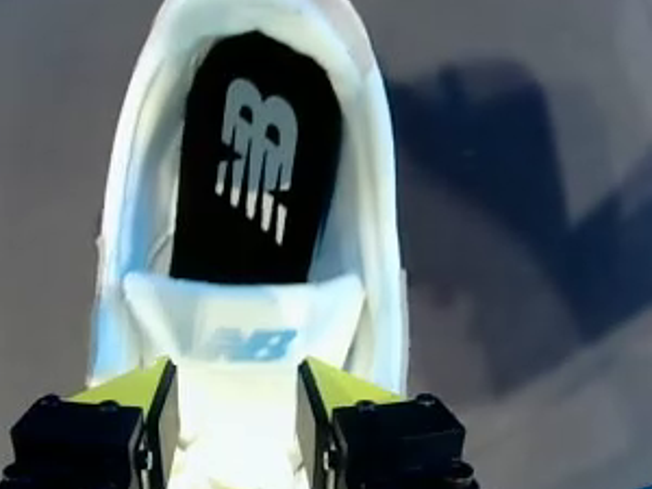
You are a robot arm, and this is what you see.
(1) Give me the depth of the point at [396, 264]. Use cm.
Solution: 13.3
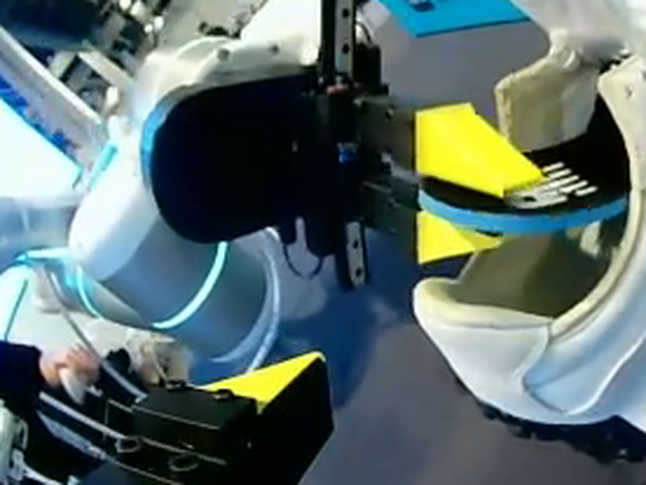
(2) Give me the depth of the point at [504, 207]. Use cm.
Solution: 14.1
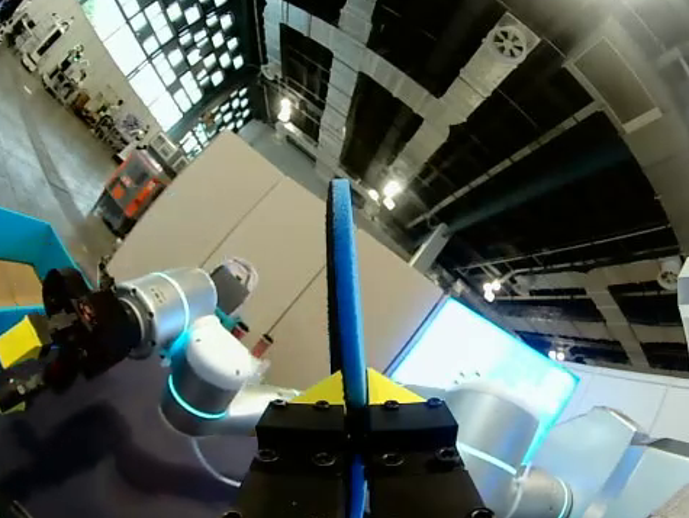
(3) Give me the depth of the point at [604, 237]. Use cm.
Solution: 464.5
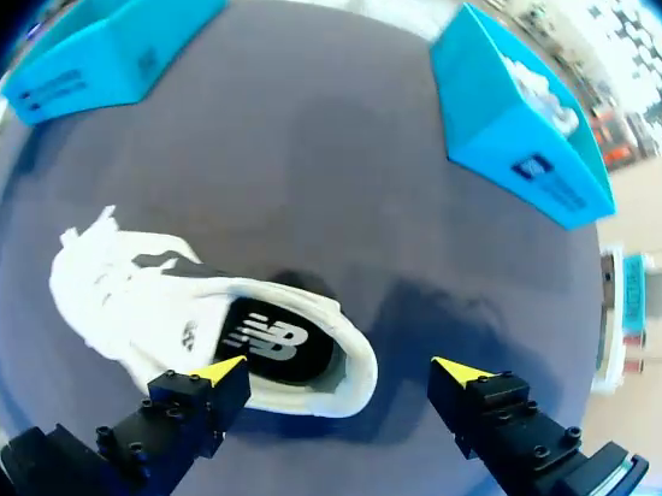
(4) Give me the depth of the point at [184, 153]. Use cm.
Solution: 22.1
